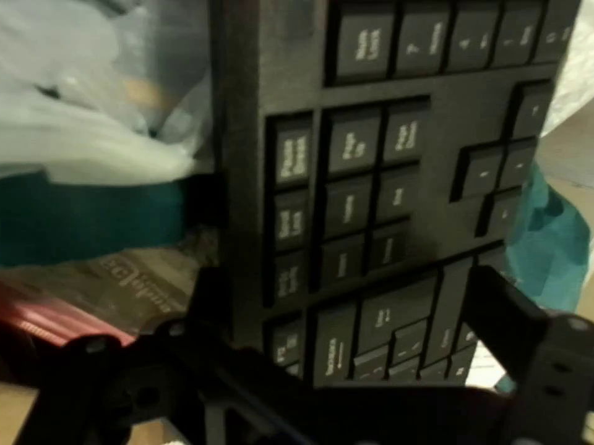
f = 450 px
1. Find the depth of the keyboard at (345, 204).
13.7cm
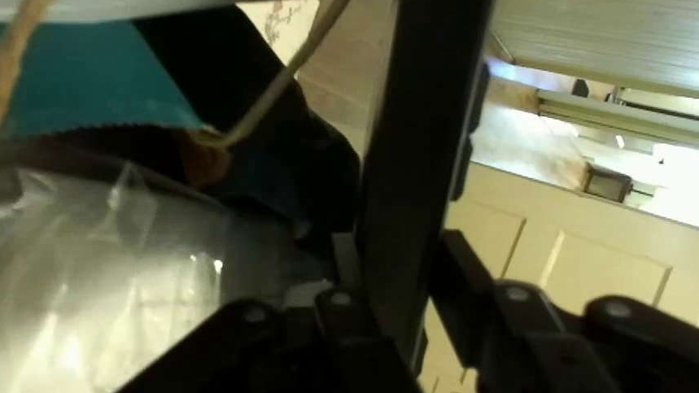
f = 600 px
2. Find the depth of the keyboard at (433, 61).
14.0cm
